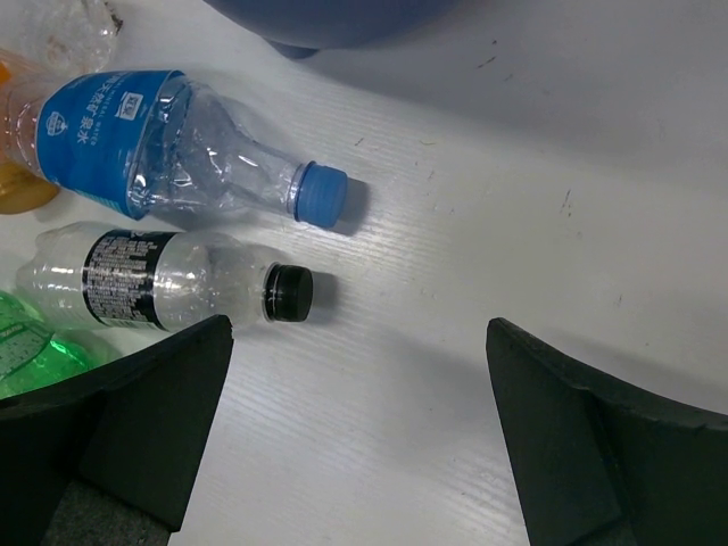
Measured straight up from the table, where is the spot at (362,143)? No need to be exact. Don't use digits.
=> zero inches
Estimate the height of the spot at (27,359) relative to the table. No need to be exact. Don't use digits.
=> two inches
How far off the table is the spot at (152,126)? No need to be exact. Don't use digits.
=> two inches
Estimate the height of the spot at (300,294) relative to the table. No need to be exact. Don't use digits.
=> one inch
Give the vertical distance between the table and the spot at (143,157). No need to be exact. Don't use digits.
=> two inches
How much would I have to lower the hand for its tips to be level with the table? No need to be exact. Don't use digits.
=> four inches
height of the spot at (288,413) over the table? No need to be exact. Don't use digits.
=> zero inches
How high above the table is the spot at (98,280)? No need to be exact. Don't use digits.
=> two inches
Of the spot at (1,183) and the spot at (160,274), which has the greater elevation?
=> the spot at (160,274)
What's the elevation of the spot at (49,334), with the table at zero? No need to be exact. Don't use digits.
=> one inch
